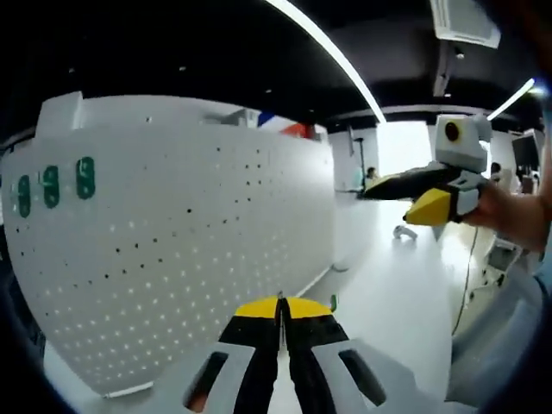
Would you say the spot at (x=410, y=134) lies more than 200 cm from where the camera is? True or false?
True.

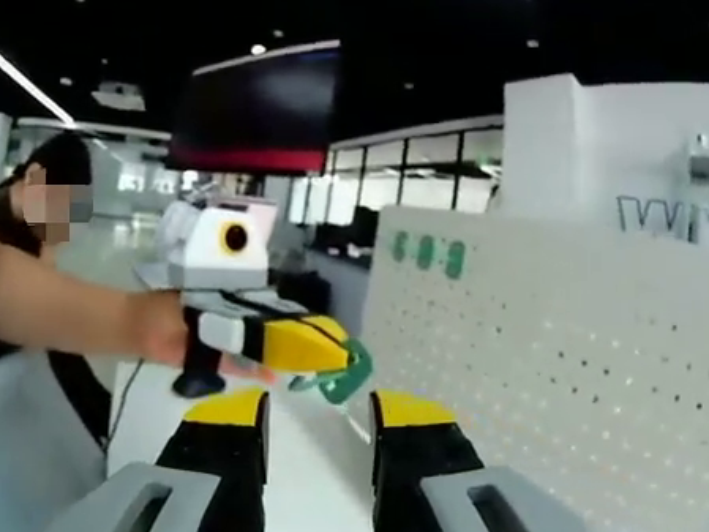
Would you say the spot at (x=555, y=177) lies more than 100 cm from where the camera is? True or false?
True.

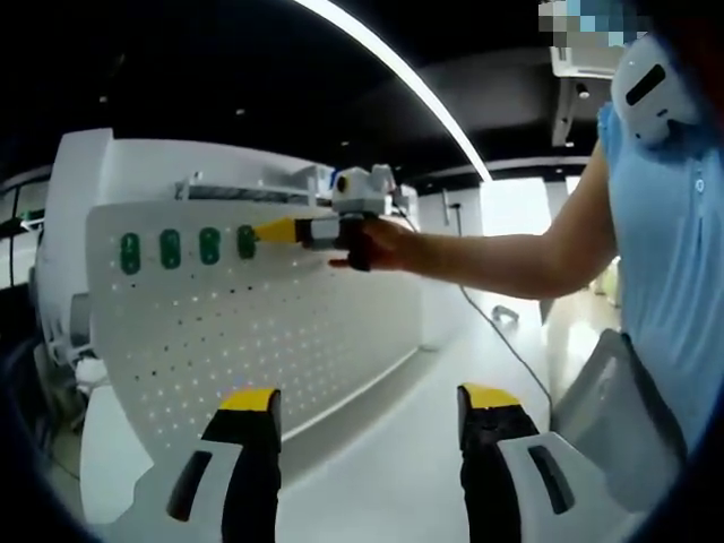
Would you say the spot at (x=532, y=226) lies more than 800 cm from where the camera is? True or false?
False.

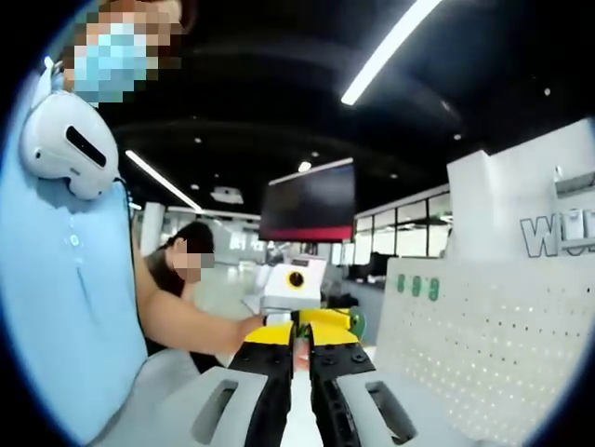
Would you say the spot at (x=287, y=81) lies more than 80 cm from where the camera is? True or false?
True.

